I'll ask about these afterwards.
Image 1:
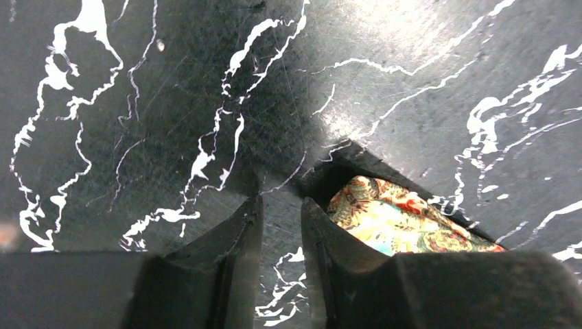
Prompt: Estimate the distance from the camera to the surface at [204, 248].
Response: Roughly 80 mm

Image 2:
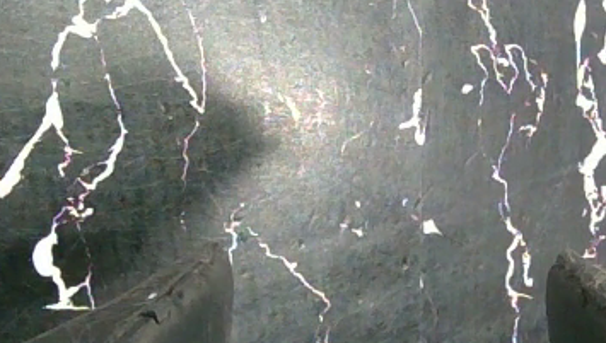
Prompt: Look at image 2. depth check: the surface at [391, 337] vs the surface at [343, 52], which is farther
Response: The surface at [391, 337]

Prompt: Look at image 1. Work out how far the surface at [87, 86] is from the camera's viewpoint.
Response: Roughly 117 mm

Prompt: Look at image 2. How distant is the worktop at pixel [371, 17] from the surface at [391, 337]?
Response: Roughly 96 mm

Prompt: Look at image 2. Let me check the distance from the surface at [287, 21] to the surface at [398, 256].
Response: Roughly 78 mm

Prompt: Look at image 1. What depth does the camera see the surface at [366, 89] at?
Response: Roughly 123 mm

